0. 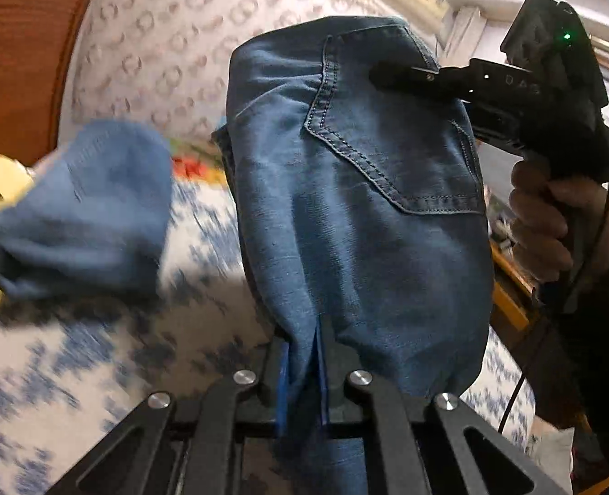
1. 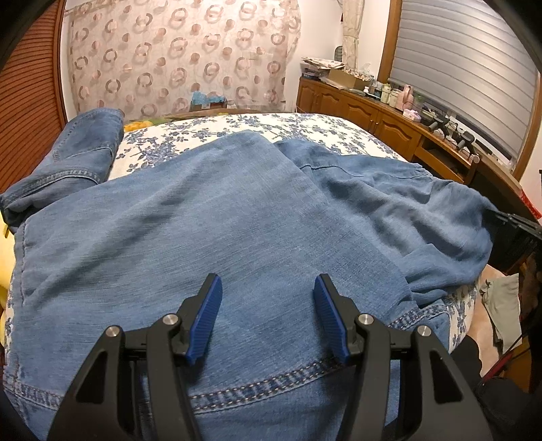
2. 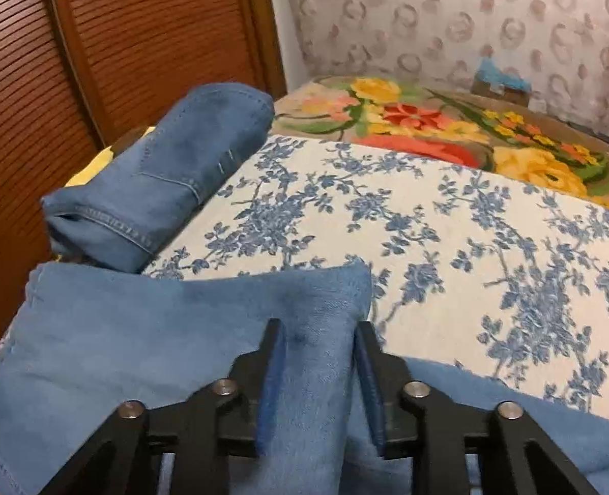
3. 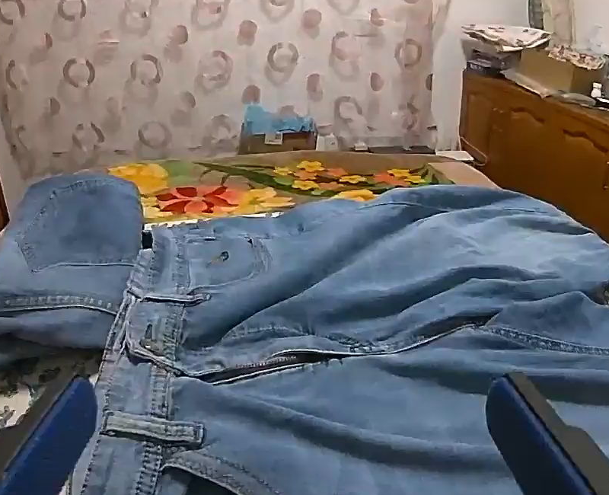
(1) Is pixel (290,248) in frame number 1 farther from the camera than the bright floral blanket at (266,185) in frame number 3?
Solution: no
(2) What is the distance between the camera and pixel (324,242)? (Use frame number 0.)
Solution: 12.4 centimetres
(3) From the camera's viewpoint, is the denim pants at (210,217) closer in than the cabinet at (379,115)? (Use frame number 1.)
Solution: yes
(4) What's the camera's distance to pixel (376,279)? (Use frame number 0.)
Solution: 12.3 centimetres
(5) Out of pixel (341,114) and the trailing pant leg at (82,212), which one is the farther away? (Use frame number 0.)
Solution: the trailing pant leg at (82,212)
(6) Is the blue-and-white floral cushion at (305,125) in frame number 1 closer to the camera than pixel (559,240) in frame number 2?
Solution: no
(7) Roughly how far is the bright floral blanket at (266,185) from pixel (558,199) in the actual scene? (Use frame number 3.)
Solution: 118.8 centimetres
